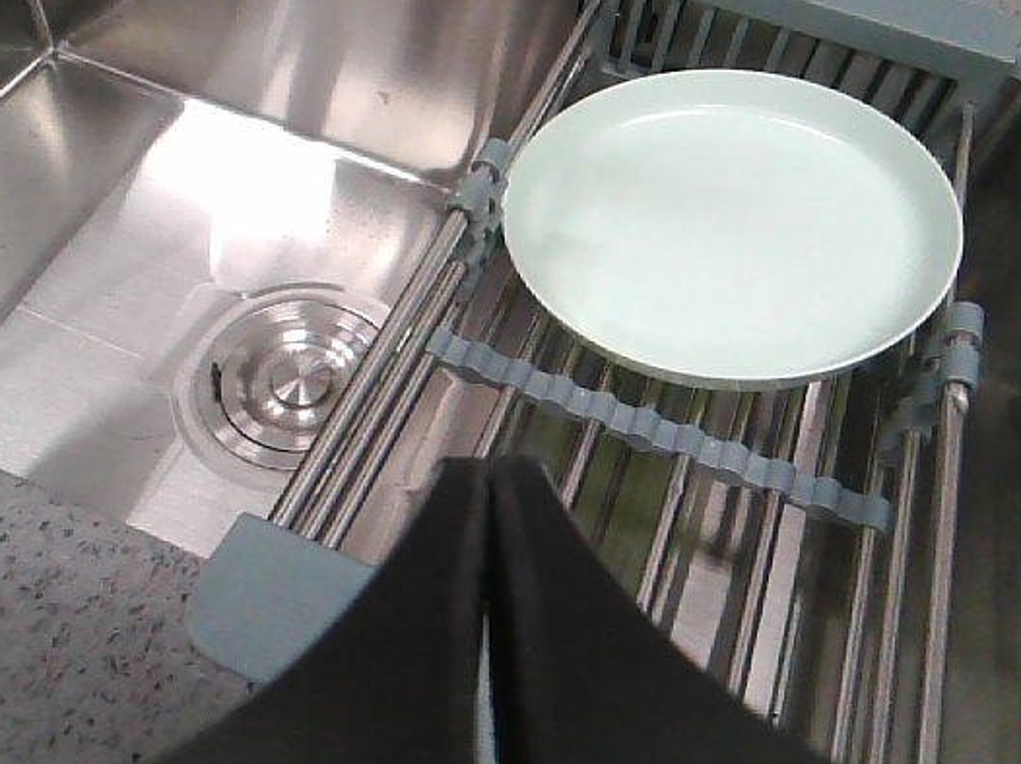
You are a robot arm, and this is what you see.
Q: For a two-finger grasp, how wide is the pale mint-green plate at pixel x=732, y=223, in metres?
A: Somewhere near 0.176 metres.
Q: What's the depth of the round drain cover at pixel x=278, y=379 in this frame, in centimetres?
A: Looks like 52.4 centimetres.
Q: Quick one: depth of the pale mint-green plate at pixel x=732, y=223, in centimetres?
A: That's 41.1 centimetres.
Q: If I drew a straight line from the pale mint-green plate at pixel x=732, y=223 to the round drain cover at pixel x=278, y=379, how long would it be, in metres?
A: I'd say 0.258 metres.
